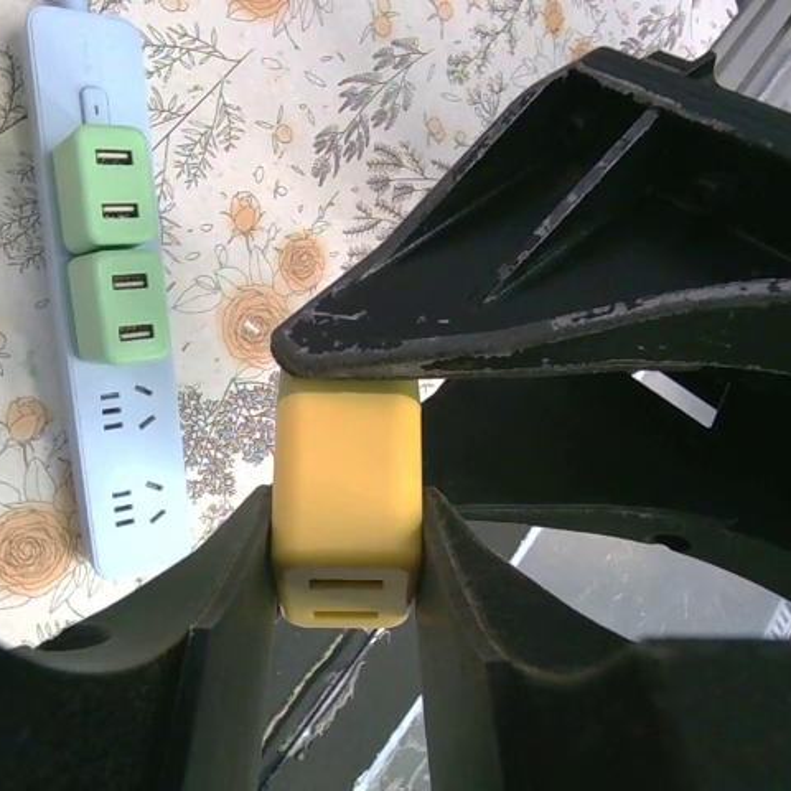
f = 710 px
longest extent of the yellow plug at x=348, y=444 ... 46 millimetres
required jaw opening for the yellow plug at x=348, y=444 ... 25 millimetres
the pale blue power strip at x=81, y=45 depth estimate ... 275 millimetres
